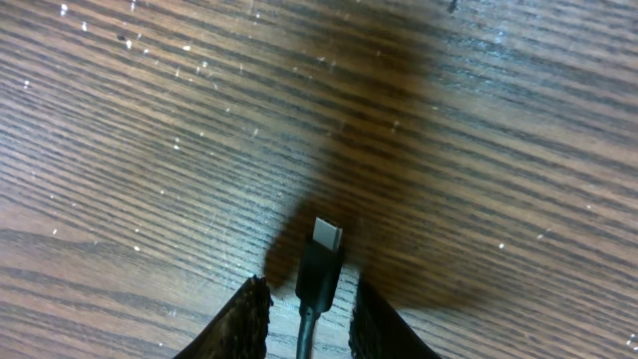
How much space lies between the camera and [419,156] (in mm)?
81

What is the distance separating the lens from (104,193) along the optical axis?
0.10 metres

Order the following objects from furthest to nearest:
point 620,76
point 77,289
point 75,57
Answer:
point 77,289 > point 75,57 > point 620,76

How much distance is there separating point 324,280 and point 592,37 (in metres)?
0.08

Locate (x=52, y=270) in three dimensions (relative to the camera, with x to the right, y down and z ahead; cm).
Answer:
(-9.8, 3.4, 11.9)

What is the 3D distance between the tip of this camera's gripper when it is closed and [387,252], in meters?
0.03

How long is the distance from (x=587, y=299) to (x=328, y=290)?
0.07m

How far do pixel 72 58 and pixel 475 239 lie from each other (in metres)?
0.12

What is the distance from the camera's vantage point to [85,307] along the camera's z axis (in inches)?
4.82

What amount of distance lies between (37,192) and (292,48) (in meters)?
0.10

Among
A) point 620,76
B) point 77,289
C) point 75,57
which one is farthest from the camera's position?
point 77,289

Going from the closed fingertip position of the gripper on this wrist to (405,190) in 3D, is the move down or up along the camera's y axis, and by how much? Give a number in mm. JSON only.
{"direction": "up", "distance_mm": 32}

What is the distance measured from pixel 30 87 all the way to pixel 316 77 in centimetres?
8.7

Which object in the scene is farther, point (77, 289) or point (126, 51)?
point (77, 289)

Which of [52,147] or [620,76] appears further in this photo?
[52,147]

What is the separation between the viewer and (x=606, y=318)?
85 mm

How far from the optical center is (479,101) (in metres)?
0.07

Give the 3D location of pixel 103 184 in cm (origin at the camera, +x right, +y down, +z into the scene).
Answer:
(-6.8, 0.2, 10.2)

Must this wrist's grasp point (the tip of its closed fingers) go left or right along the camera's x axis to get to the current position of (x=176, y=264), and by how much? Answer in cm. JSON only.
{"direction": "left", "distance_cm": 4.6}

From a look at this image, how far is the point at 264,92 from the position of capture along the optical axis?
83mm

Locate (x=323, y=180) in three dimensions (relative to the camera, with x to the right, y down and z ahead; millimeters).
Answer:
(2, 1, 88)

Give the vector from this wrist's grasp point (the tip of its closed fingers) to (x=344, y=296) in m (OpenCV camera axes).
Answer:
(0.009, 0.001, 0.004)

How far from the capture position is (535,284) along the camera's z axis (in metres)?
0.09

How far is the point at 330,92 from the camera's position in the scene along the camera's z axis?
3.14 inches

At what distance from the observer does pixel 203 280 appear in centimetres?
10.7

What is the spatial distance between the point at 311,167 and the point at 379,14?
0.04 metres
